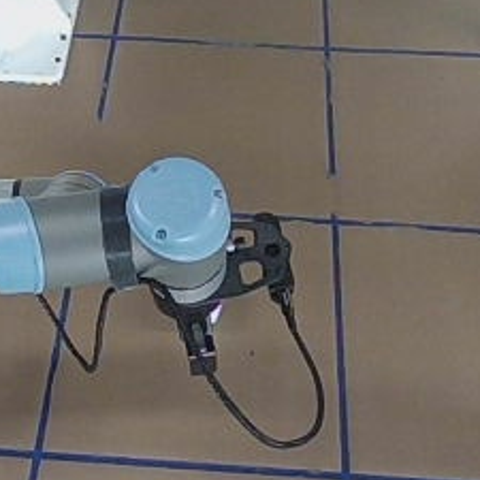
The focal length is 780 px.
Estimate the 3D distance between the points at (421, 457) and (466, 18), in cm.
89.7
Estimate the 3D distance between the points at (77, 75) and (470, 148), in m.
0.700
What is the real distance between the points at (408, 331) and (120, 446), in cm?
44.1
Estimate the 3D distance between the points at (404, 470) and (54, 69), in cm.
89.3
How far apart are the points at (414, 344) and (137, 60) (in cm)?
71.6
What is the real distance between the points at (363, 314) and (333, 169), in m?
0.275
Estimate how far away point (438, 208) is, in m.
1.258
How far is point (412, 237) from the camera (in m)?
1.224
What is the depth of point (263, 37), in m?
1.489
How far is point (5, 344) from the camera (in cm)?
111.5
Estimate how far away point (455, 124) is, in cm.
135.9
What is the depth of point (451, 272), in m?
1.187
